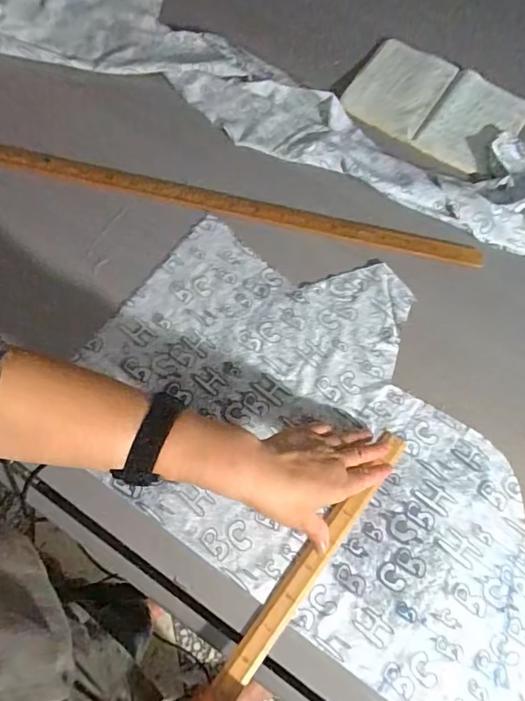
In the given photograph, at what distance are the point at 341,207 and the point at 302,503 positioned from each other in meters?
0.451

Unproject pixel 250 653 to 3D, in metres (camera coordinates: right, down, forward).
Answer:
(-0.011, 0.282, 0.421)

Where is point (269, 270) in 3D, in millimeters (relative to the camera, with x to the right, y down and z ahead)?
(9, -95, 611)

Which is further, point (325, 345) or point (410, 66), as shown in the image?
point (410, 66)

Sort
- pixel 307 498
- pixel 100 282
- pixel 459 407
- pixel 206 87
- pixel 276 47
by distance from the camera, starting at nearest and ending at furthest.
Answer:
pixel 307 498
pixel 459 407
pixel 100 282
pixel 206 87
pixel 276 47

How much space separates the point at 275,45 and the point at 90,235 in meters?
0.734

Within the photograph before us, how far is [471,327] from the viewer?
588 millimetres

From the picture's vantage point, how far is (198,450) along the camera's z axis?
0.364 m

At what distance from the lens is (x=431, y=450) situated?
512 millimetres

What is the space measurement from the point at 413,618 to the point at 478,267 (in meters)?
0.432

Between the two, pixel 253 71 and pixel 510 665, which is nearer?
pixel 510 665

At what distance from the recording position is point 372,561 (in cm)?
45.9

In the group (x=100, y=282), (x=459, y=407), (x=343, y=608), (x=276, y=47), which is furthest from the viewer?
(x=276, y=47)

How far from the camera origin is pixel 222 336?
0.570 m

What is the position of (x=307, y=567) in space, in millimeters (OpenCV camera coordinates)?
(44, 212, 449)

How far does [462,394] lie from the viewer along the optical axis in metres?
0.545

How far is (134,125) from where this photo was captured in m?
0.737

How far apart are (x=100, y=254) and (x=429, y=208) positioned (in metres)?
0.430

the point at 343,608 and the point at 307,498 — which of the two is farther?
the point at 343,608

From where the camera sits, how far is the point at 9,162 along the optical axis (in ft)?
2.243

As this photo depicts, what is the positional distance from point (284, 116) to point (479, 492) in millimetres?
568

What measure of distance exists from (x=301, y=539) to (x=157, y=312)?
30.7 centimetres

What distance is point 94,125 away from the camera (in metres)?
0.751
